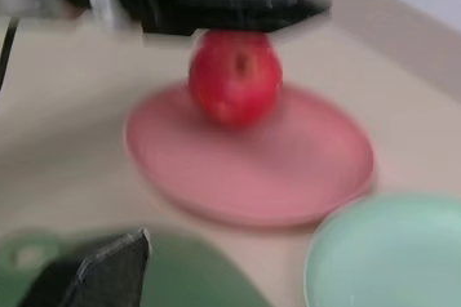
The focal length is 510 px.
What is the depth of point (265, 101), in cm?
40.0
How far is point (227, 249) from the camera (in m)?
0.330
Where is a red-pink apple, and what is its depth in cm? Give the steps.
Pixel: (236, 78)
Edge pixels: (189, 77), (282, 82)
Size in pixels = √((282 - 189)² + (82 - 77)²) = 93 px
Physical size ≈ 7.3 cm
Depth = focal length · physical size / size in pixels = 510 · 7.3 / 93 = 40.0 cm
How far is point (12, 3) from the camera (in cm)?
25.3
